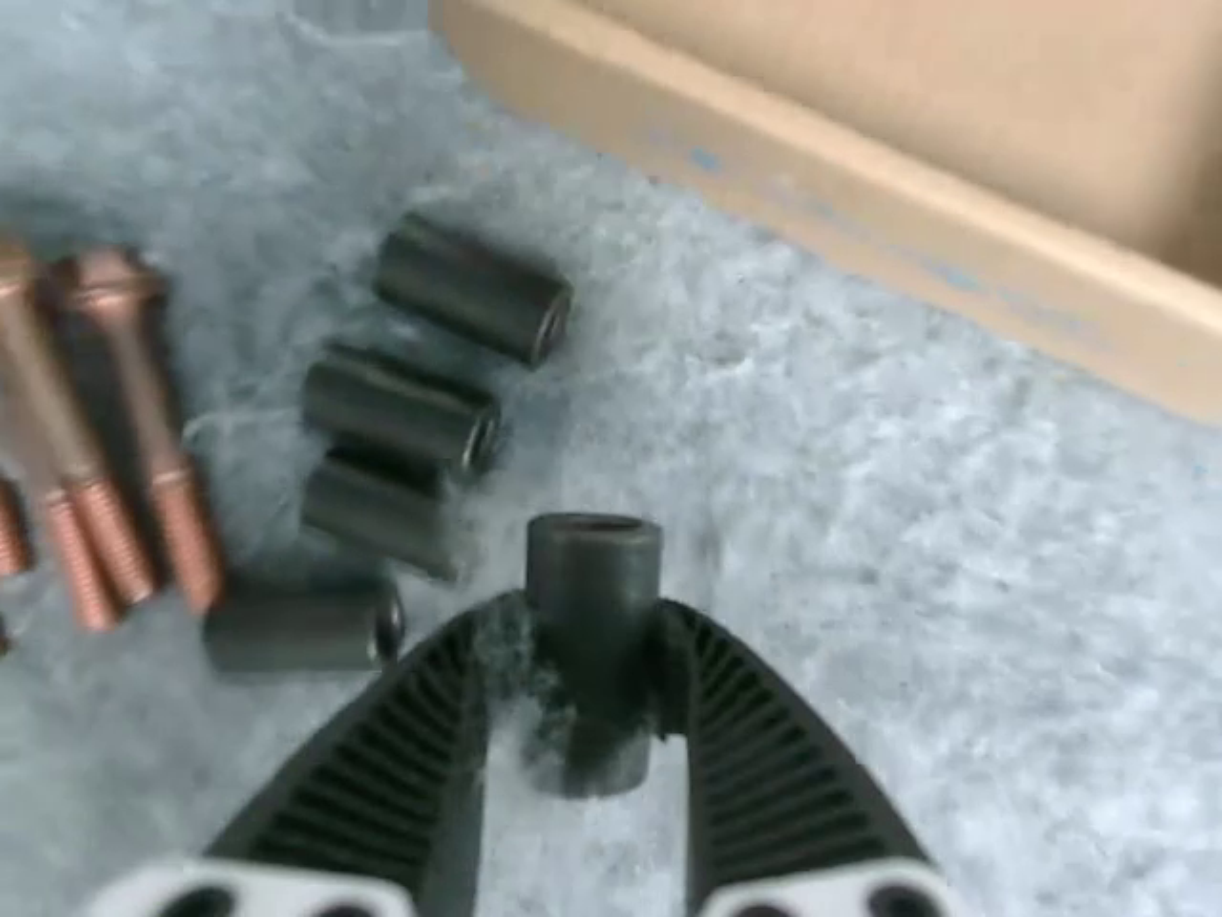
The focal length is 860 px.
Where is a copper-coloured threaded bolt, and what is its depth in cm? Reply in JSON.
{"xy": [111, 287], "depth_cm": 16.5}
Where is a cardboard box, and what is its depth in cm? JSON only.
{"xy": [1003, 161], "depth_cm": 16.5}
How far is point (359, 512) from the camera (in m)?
0.163
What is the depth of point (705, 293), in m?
0.172
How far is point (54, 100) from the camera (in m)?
0.177
